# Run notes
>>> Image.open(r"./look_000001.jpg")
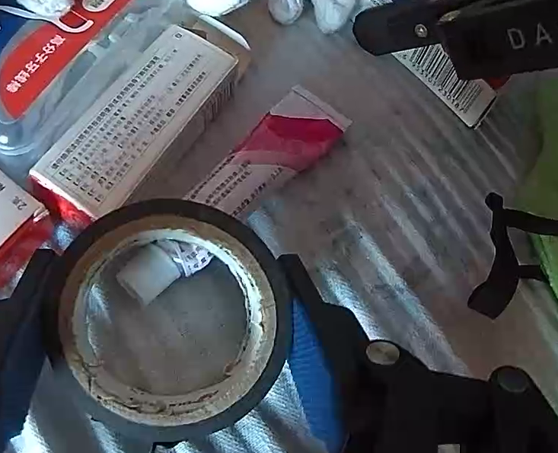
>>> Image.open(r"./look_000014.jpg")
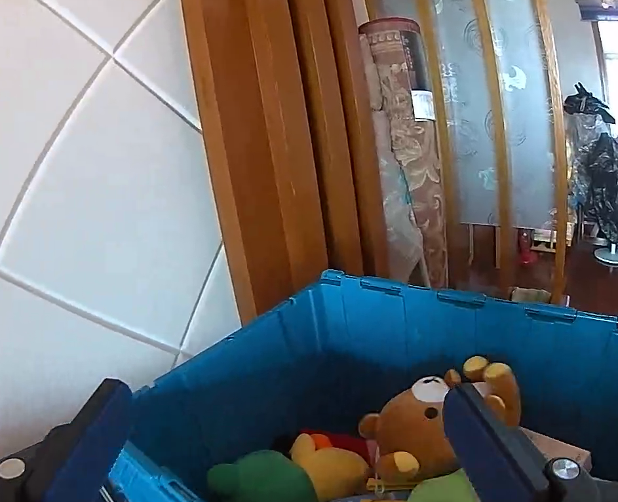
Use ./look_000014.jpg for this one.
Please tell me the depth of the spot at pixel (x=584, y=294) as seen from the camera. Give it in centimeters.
Roughly 249.8 cm from the viewpoint.

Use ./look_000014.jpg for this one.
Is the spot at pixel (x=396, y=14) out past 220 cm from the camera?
No

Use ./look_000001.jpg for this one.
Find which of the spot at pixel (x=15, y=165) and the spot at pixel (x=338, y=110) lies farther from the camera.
The spot at pixel (x=338, y=110) sits farther back.

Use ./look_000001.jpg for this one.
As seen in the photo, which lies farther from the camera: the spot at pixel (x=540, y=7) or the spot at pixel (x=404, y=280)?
It's the spot at pixel (x=404, y=280).

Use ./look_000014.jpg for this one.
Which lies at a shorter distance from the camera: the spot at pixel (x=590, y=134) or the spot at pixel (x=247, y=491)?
It looks like the spot at pixel (x=247, y=491) is nearer.

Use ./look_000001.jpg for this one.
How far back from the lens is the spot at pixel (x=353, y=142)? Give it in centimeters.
About 15.9 cm.

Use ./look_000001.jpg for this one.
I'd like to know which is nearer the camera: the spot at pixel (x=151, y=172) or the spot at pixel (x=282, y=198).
It's the spot at pixel (x=151, y=172).

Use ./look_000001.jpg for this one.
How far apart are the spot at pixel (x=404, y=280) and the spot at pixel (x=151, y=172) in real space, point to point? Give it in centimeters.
That's roughly 8.3 cm.

